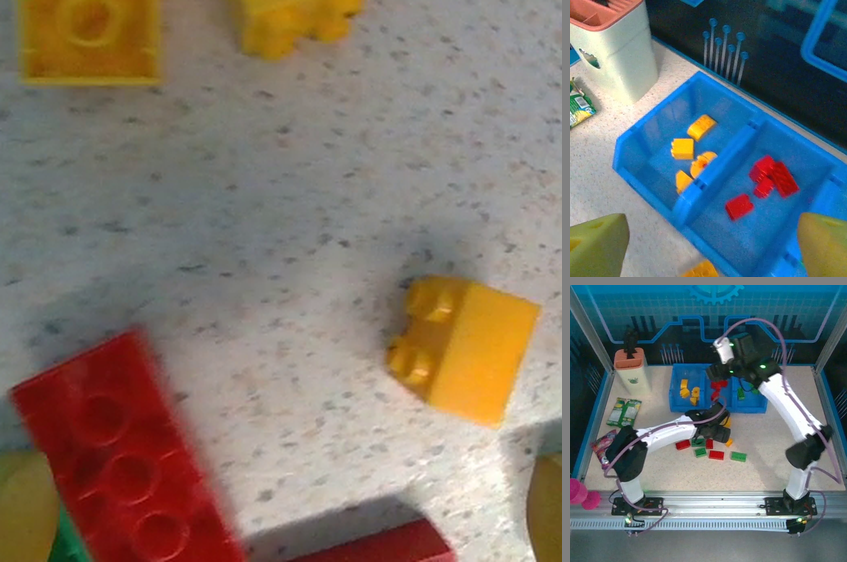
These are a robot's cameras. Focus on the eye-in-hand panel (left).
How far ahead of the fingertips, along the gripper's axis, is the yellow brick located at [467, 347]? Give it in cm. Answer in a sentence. Projected onto the approach axis, the distance from the fingertips to the yellow brick located at [467, 347] comes to 5.5 cm.
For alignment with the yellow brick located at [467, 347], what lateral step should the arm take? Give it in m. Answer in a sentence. The lateral move that lines the hand up with the yellow brick located at [467, 347] is 0.042 m to the right.
